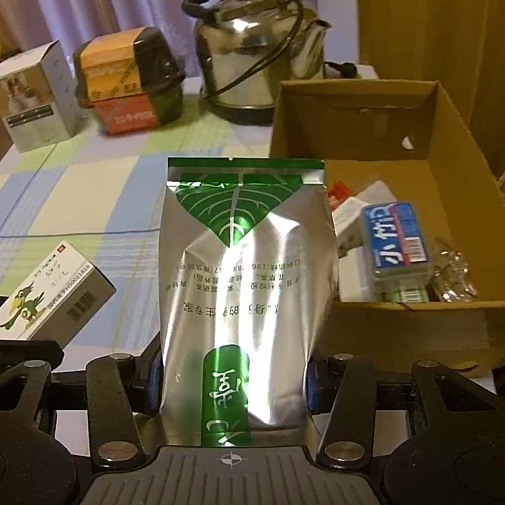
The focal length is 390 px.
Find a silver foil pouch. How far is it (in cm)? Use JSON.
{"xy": [247, 260], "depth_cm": 13.1}
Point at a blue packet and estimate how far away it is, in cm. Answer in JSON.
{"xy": [398, 240], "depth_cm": 31.8}
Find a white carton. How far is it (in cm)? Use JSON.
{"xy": [34, 100], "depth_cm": 64.3}
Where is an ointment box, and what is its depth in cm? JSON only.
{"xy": [50, 298], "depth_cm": 19.4}
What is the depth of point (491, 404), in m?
0.063
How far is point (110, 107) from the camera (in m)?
0.629
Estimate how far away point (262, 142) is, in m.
0.599
